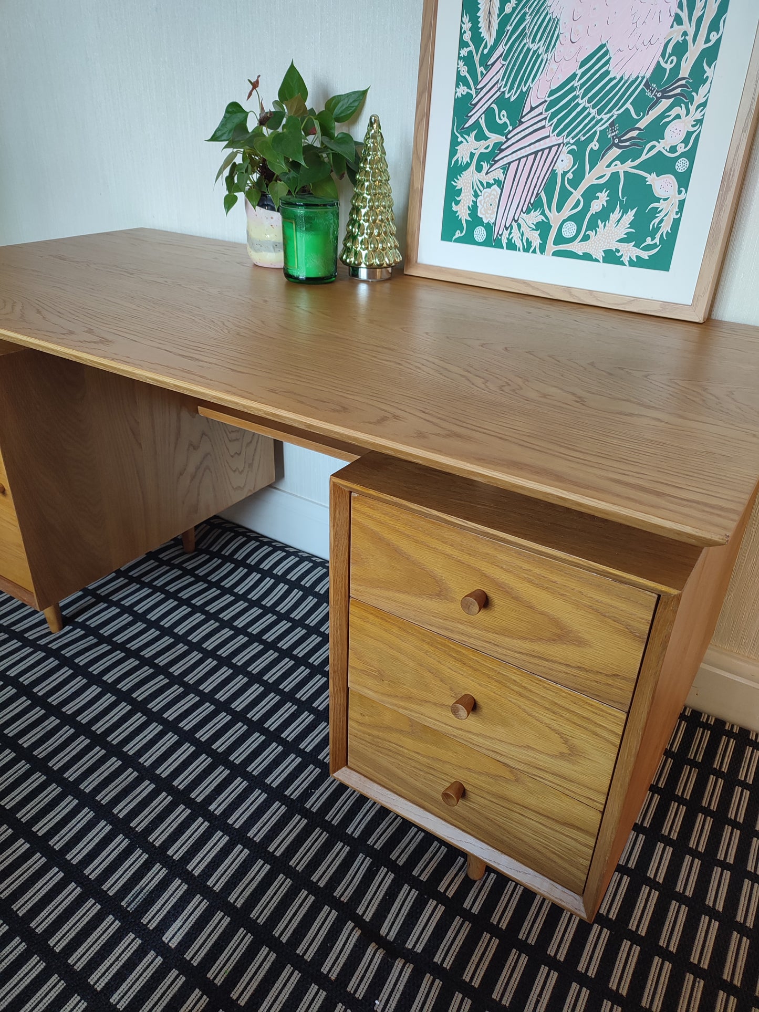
- Quick question, how long is the top drawer near [517, 600]?
- 0.33m
- distance camera the speckled pastel plant pot near [264, 235]
- 1.49m
- I want to know how far the desk drawer unit near [504, 668] is from the camera.
- 1.05m
- What size is the green glass candle jar near [310, 238] along its longest edge?
- 0.13m
- Let me know the length of the gold glass christmas tree ornament near [371, 215].
- 0.24m
